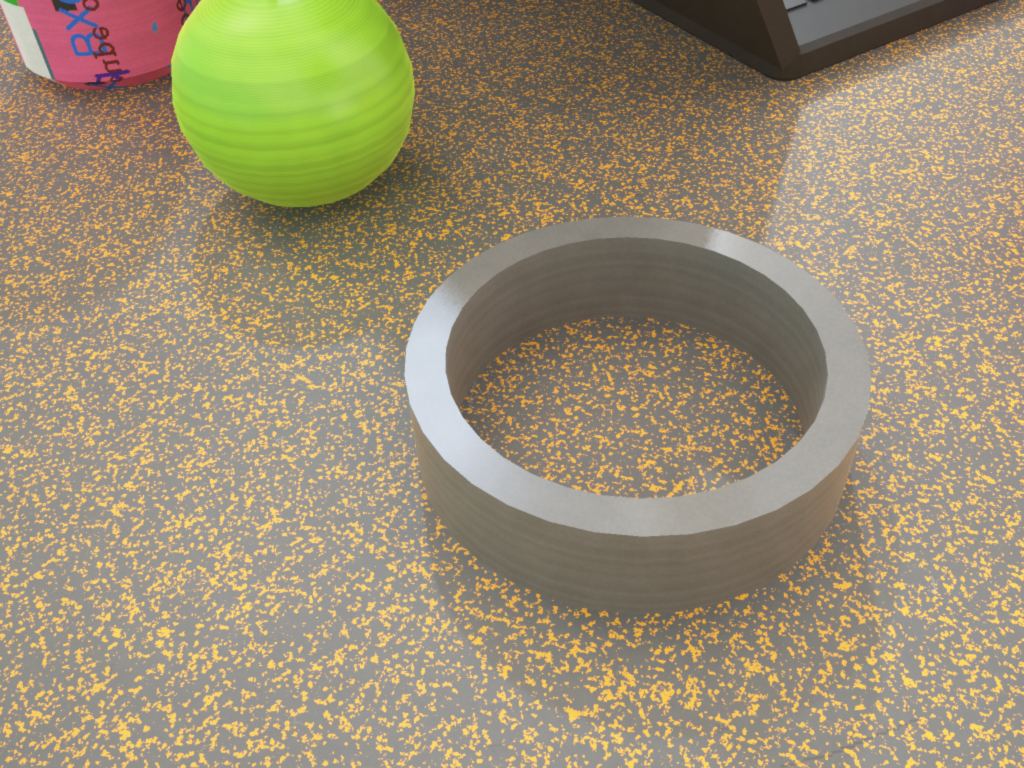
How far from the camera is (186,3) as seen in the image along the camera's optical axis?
33.2 centimetres

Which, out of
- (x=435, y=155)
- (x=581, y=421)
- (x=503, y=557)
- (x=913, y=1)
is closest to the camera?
(x=503, y=557)

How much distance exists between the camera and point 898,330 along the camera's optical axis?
0.235 meters

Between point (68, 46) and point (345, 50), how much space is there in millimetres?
130

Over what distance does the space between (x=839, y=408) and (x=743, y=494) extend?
0.029 metres

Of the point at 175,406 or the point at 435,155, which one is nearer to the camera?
the point at 175,406

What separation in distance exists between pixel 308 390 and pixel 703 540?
0.103 meters

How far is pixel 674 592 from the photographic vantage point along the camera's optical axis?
0.178 m

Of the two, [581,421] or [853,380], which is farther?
[581,421]

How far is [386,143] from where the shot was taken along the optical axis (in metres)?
0.261

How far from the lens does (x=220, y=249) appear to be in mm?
269

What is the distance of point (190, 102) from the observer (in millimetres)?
248

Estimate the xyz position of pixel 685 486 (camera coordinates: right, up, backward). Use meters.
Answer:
(0.036, -0.021, -0.204)

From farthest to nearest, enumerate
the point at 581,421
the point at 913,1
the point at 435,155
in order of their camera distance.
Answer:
the point at 913,1 → the point at 435,155 → the point at 581,421

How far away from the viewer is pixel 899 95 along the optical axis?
313mm

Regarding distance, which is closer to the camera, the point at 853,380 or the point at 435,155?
the point at 853,380

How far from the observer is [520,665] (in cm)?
17.7

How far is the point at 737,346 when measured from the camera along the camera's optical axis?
0.233m

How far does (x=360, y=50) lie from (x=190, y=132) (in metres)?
0.050

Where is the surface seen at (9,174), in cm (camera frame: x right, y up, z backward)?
(-15.3, 6.4, -30.0)

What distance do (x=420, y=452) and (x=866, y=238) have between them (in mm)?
140

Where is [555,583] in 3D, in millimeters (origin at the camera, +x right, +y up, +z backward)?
(8, -37, -182)

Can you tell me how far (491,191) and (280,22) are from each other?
74 mm
